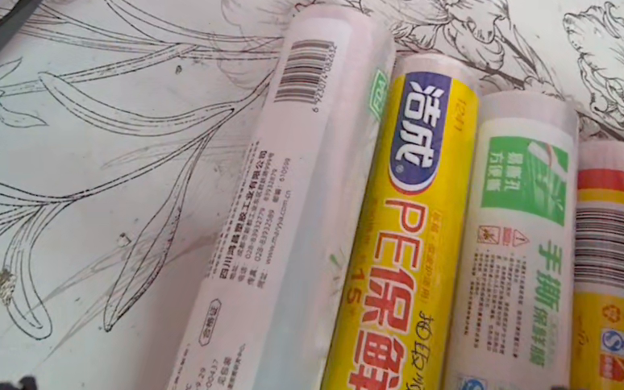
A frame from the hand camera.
Between the point at (492,18) and the point at (355,263), the one lying at greater depth is the point at (492,18).
Measured from the camera, the point at (149,345) is 8 inches away.
The point at (561,135) has a depth from the camera of 9 inches.
A straight line from the point at (561,135) to the point at (355,263) would be 4 inches long.
distance from the point at (149,345) to the point at (513,350) is roughly 5 inches
Measured in 3D, the distance from the point at (492,18) to the point at (494,302) is 6 inches.
